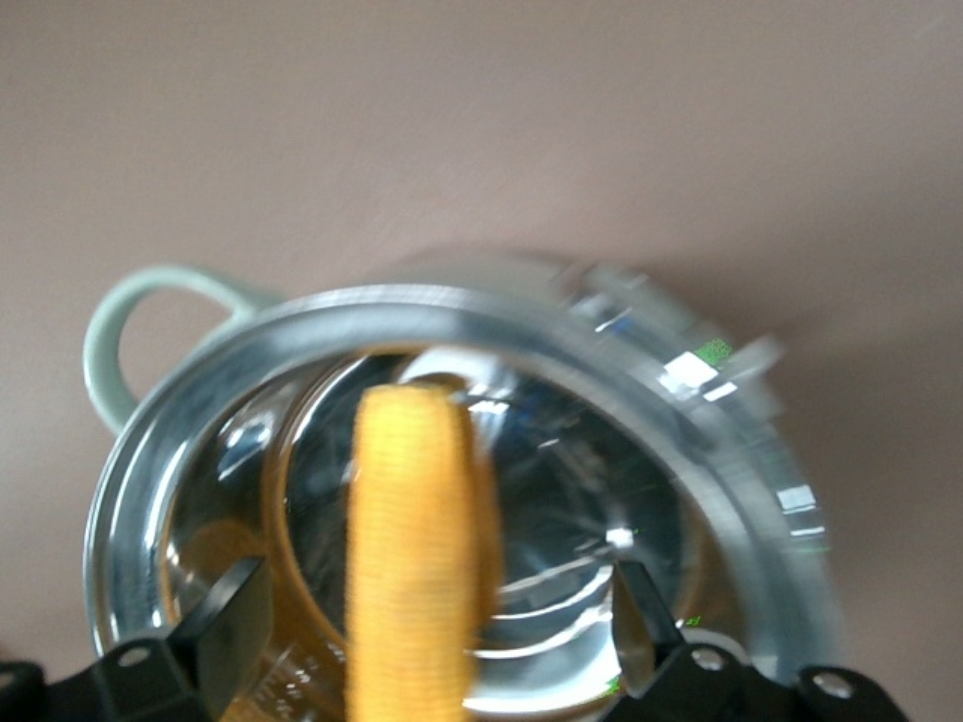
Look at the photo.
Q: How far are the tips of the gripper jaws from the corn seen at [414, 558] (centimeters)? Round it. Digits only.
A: 1
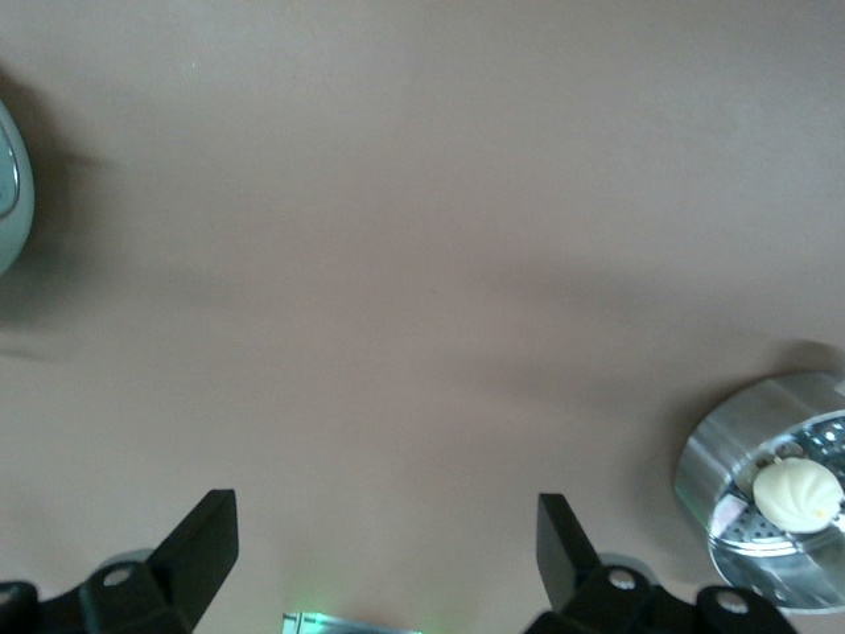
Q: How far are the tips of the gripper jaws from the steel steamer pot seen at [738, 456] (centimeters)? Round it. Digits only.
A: 43
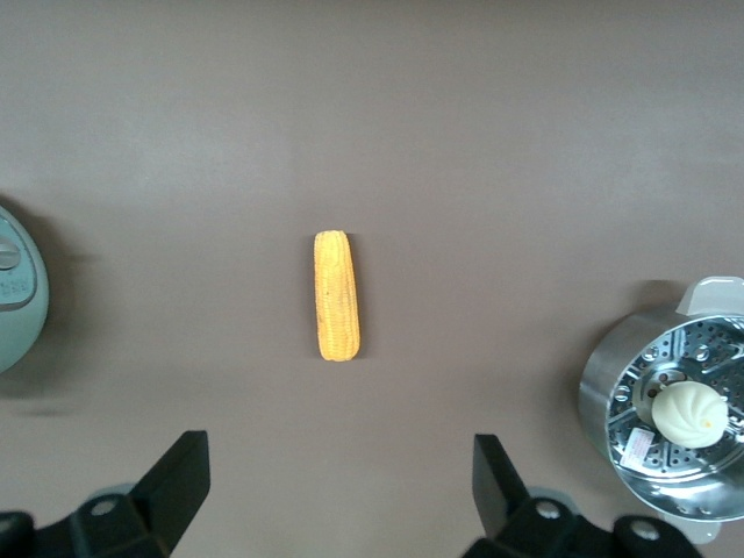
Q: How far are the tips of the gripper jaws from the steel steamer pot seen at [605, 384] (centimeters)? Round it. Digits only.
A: 43
